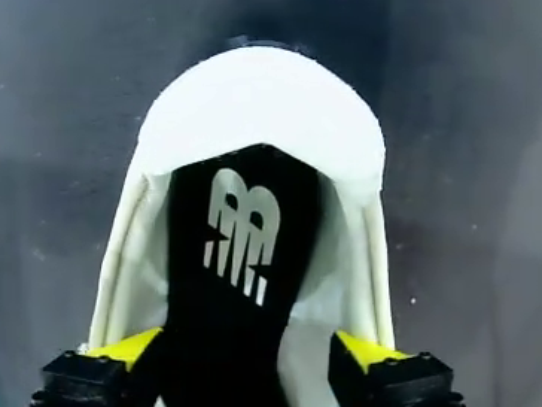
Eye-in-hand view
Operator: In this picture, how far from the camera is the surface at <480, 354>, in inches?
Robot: approximately 7.8 inches
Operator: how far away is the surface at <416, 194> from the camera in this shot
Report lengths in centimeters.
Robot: approximately 17.5 centimeters
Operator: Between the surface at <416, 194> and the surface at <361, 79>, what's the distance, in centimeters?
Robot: approximately 7.4 centimeters
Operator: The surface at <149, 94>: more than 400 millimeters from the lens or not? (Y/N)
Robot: N
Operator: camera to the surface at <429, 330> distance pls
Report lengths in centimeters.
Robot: approximately 19.1 centimeters
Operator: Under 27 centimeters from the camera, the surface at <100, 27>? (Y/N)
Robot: Y
